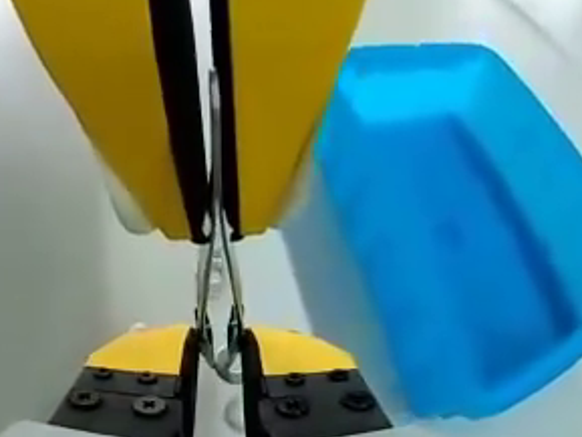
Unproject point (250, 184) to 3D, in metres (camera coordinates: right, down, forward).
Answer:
(-0.006, -0.005, 0.061)

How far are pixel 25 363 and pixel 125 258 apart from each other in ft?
0.21

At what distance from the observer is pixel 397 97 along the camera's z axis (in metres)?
0.22

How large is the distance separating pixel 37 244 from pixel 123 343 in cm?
10.7

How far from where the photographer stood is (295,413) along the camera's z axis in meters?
0.07

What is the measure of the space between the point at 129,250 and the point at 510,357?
0.18 meters

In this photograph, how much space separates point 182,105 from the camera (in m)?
0.06

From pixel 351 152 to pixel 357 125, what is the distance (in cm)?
1.3

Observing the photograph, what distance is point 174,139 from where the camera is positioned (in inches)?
2.25

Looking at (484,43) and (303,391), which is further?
(484,43)

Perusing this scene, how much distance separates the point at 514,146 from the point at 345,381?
0.605ft

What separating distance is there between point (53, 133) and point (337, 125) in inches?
5.96

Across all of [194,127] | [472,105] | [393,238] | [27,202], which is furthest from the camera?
[472,105]

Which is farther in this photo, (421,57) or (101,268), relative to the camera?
(421,57)

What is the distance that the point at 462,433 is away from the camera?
0.503ft

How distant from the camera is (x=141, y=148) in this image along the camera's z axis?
0.06 m

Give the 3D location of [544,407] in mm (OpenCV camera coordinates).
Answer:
(121, 94, 161)

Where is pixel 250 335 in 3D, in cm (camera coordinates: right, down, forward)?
(-0.9, 3.0, 10.5)

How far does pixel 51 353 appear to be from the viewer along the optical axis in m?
0.14

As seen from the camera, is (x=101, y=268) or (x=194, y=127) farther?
(x=101, y=268)

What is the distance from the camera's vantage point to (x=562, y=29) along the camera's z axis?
1.234 feet

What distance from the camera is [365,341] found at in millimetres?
172

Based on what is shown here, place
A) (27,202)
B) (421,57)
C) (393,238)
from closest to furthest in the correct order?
(393,238) → (27,202) → (421,57)
